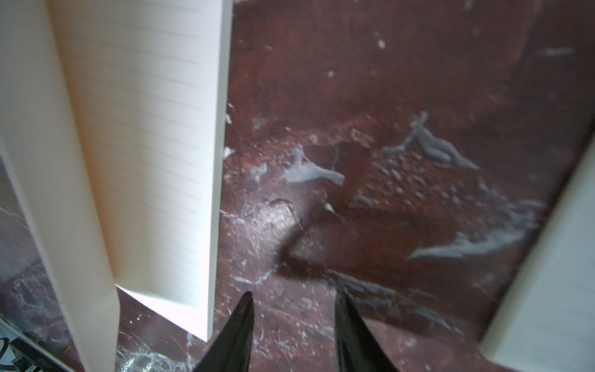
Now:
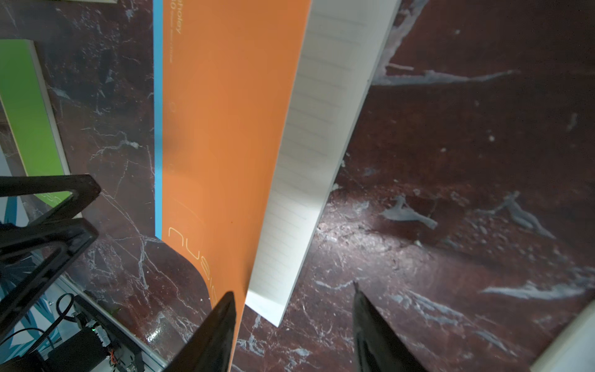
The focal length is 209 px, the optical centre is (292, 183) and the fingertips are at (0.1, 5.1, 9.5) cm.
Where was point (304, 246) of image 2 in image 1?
[207, 234]
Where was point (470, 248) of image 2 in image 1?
[386, 202]
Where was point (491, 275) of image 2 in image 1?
[416, 234]
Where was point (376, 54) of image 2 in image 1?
out of view
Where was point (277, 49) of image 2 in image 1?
out of view
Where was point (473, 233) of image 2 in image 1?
[385, 181]
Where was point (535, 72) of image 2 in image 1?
out of view
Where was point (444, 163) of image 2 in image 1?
[335, 92]
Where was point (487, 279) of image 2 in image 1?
[413, 240]
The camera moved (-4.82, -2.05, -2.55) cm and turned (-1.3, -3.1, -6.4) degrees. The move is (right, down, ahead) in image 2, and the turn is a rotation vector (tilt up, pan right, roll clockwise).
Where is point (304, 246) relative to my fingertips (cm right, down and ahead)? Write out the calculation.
Same point in image 1: (207, 234)
Lens distortion: small
Corrected for the turn = (207, 234) rotated by (1.3, 3.1, 6.4) degrees = (216, 219)
Parallax in x = 216 − 304 = -88 px
Pixels from centre = 216 − 292 = -76 px
Depth = (focal length × move right − pixels from centre × move ahead) / parallax = (209 × (-4.82) − (-76) × (-2.55)) / (-88) = (-1007.38 − 193.8) / (-88) = -1201.18 / (-88) = 13.6 cm
Right of the camera ≈ 0.8 cm
Down from the camera ≈ 3.8 cm
From the fingertips = (right, down, depth) − fingertips = (0.8, 3.8, 13.6) − (0.1, 5.1, 9.5) = (0.7, -1.3, 4.1) cm
Is that point where the fingertips would close? no
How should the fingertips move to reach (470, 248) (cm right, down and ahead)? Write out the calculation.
Same point in image 1: (386, 202)
Lens distortion: small
Corrected for the turn = (386, 202) rotated by (1.3, 3.1, 6.4) degrees = (397, 209)
Parallax in x = 397 − 470 = -73 px
Pixels from centre = 397 − 292 = 105 px
Depth = (focal length × move right − pixels from centre × move ahead) / parallax = (209 × (-4.82) − 105 × (-2.55)) / (-73) = (-1007.38 − (-267.75)) / (-73) = -739.63 / (-73) = 10.1 cm
Right of the camera ≈ 8.6 cm
Down from the camera ≈ 3.0 cm
From the fingertips = (right, down, depth) − fingertips = (8.6, 3.0, 10.1) − (0.1, 5.1, 9.5) = (8.5, -2.1, 0.6) cm
Is that point where the fingertips would close? no
